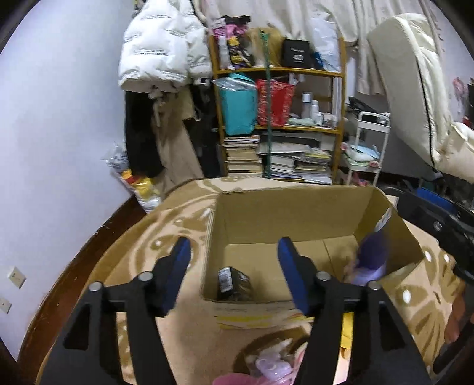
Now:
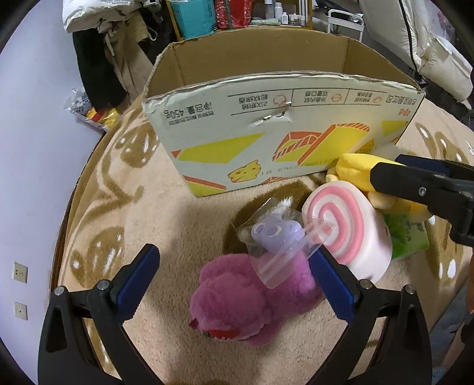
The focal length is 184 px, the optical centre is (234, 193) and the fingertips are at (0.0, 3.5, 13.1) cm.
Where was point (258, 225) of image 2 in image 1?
[261, 359]
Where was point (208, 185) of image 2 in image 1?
[231, 326]
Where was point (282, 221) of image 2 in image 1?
[278, 361]
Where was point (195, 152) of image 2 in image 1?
[230, 319]
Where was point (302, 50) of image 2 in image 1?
[329, 207]
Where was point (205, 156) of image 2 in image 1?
[236, 320]
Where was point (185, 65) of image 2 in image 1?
[229, 221]
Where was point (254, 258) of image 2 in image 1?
[253, 378]
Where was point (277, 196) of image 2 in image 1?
[280, 337]
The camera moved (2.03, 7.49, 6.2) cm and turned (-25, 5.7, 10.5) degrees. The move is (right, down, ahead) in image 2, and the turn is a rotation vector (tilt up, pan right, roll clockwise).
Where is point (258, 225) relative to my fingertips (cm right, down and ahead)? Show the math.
Same point in image 1: (261, 359)
Lens distortion: too large to triangulate
Depth by eye ≈ 14.7 cm
Right of the camera = (x − centre x) × depth / focal length = (258 − 234) × 14.7 / 184 = 1.9 cm
Down from the camera = (y − centre y) × depth / focal length = (225 − 193) × 14.7 / 184 = 2.6 cm
From the fingertips = (right, down, depth) − fingertips = (1.9, 2.6, 14.7) − (0.0, 3.5, 13.1) = (1.9, -0.9, 1.6) cm
Would closing now pinch that exact spot? no
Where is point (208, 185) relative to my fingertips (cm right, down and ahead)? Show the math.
Same point in image 1: (231, 326)
Lens distortion: too large to triangulate
Depth by eye ≈ 16.0 cm
Right of the camera = (x − centre x) × depth / focal length = (208 − 234) × 16.0 / 184 = -2.3 cm
Down from the camera = (y − centre y) × depth / focal length = (185 − 193) × 16.0 / 184 = -0.7 cm
From the fingertips = (right, down, depth) − fingertips = (-2.3, -0.7, 16.0) − (0.0, 3.5, 13.1) = (-2.3, -4.2, 2.9) cm
Would closing now pinch that exact spot? no
